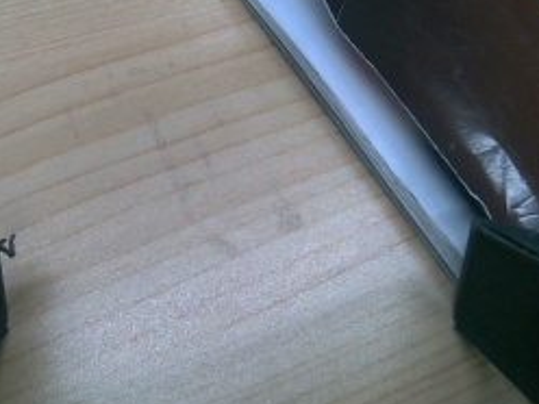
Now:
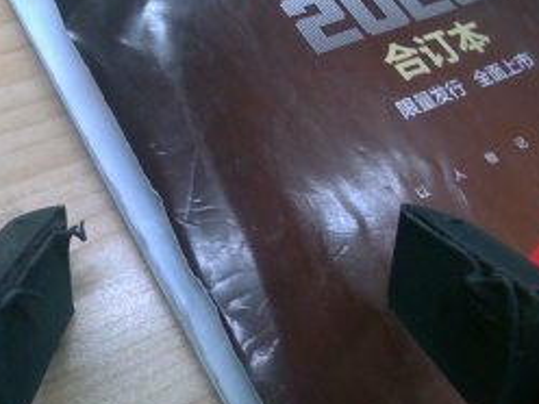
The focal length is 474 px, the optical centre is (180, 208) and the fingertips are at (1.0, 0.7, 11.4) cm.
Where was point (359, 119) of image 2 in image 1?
out of view
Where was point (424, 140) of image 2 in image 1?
out of view
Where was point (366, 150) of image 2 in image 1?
out of view
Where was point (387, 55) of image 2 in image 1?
out of view
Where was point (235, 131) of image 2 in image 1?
[532, 130]
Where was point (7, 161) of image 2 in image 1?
[274, 164]
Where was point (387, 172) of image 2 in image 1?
out of view
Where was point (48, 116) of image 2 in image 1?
[306, 117]
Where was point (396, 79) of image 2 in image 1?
out of view
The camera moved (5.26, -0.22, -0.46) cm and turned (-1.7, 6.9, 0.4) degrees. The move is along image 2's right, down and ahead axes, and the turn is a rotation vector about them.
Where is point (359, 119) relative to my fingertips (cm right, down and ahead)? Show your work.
In image 1: out of view, so can't triangulate
Depth ≈ 12.8 cm
Right of the camera = (x - centre x) × depth / focal length = (359 - 180) × 12.8 / 474 = 4.8 cm
Down from the camera = (y - centre y) × depth / focal length = (119 - 208) × 12.8 / 474 = -2.4 cm
From the fingertips = (right, down, depth) - fingertips = (4.8, -2.4, 12.8) - (1.0, 0.7, 11.4) = (3.8, -3.1, 1.4) cm
Would closing now pinch that exact spot? no
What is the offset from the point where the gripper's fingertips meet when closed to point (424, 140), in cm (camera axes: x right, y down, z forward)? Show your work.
In image 1: out of view, so can't triangulate
Depth ≈ 12.8 cm
Right of the camera = (x - centre x) × depth / focal length = (424 - 180) × 12.8 / 474 = 6.6 cm
Down from the camera = (y - centre y) × depth / focal length = (140 - 208) × 12.8 / 474 = -1.8 cm
From the fingertips = (right, down, depth) - fingertips = (6.6, -1.8, 12.8) - (1.0, 0.7, 11.4) = (5.6, -2.5, 1.4) cm
Would closing now pinch that exact spot? no
